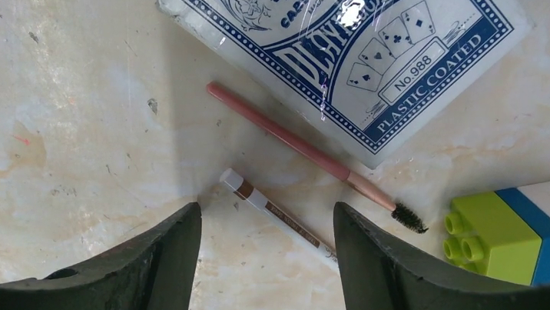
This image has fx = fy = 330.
Do I correct left or right to get aligned with the thin pink pencil at (331, 165)?
Right.
Measured only along the gripper's pointing direction, how far away from the fingertips is the thin pink pencil at (331, 165) (cm)?
0.7cm.
